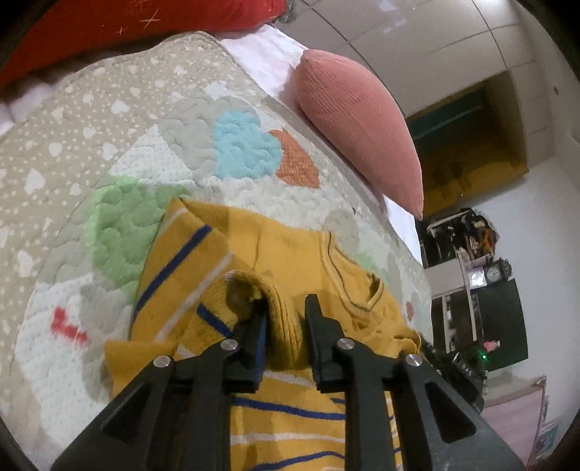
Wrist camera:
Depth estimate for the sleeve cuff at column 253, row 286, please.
About 10.9 cm

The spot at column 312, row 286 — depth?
About 20.9 cm

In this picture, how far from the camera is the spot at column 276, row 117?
About 26.0 cm

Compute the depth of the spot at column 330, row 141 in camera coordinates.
About 39.7 cm

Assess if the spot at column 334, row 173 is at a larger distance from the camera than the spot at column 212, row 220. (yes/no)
Yes

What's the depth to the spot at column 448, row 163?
About 226.4 cm

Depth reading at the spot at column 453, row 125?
About 213.1 cm

